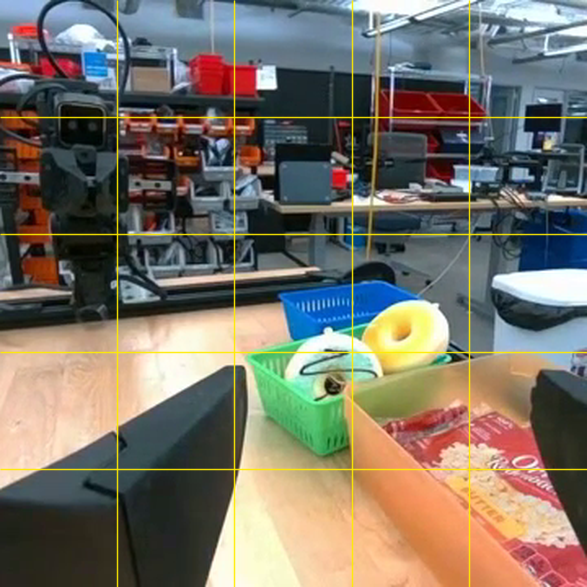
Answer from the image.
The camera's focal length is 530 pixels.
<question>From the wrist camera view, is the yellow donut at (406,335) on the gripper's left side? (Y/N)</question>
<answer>N</answer>
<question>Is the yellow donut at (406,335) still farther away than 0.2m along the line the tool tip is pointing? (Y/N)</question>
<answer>Y</answer>
